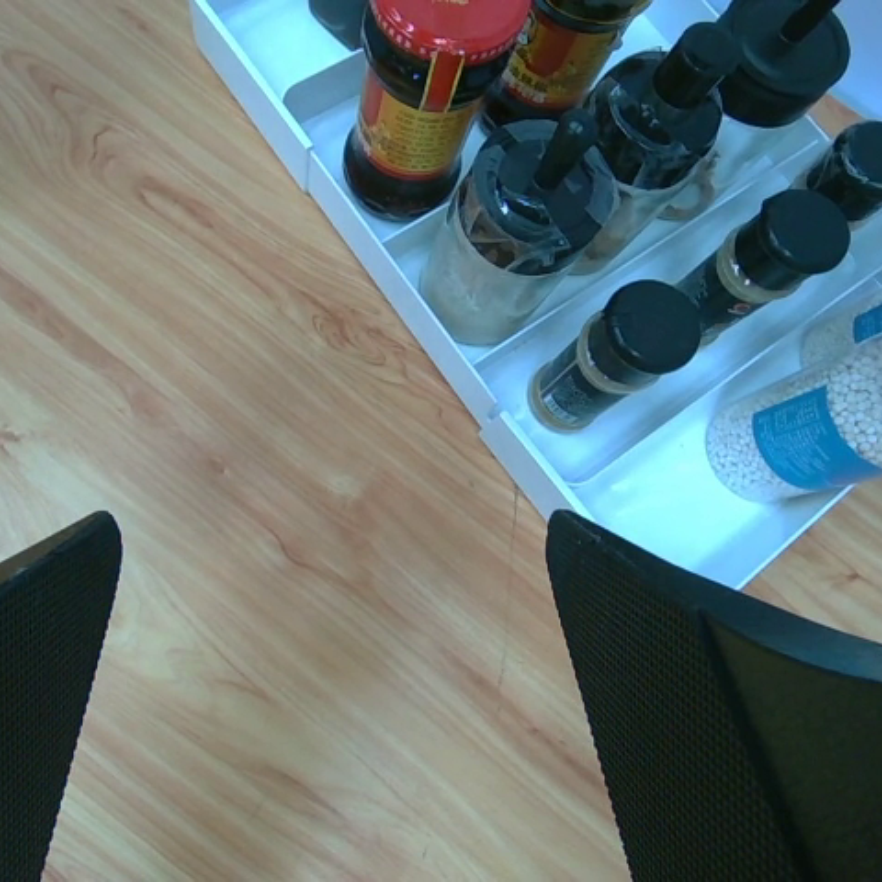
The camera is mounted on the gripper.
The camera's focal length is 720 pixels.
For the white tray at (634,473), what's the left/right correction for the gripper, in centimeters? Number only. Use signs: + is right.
16.2

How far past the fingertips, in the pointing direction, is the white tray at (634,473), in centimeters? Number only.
15.5

